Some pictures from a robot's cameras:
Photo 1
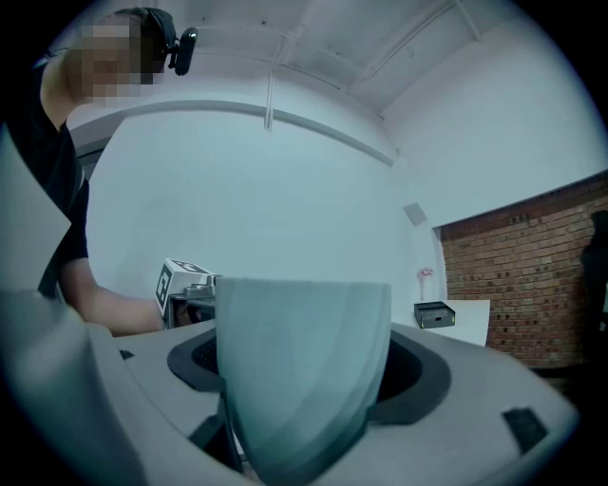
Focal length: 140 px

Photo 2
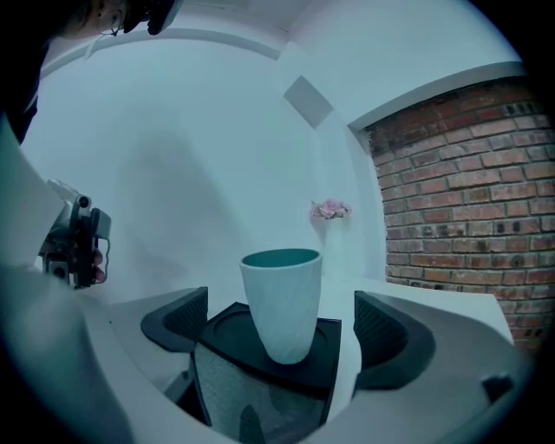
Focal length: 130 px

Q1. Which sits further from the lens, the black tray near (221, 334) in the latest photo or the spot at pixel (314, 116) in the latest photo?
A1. The spot at pixel (314, 116) in the latest photo.

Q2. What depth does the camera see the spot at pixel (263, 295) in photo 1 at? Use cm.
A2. 6.6cm.

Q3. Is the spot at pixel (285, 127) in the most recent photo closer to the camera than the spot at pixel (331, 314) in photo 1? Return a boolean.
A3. False

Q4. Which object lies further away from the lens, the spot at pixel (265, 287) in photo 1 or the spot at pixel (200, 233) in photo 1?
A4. The spot at pixel (200, 233) in photo 1.

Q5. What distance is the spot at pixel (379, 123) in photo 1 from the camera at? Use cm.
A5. 126.7cm.

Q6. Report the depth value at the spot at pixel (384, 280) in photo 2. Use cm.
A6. 49.4cm.

